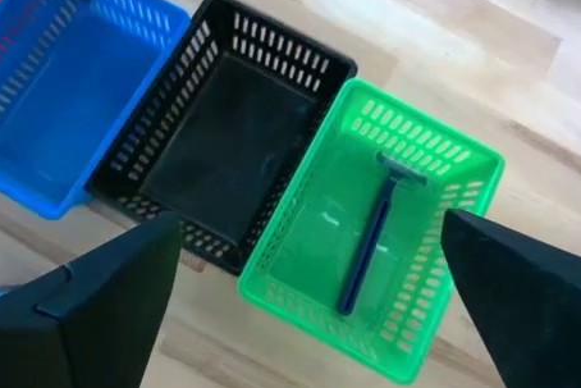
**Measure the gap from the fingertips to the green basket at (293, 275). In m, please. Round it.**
0.19 meters.

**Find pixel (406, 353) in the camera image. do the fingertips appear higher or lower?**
Higher.

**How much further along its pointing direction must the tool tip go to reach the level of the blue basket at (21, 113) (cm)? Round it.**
20 centimeters.

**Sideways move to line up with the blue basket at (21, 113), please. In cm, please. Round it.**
Left: 20 centimeters.

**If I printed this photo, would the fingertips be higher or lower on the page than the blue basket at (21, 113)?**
Lower.

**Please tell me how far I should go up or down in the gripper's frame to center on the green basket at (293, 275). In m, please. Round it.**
Down: 0.12 meters.

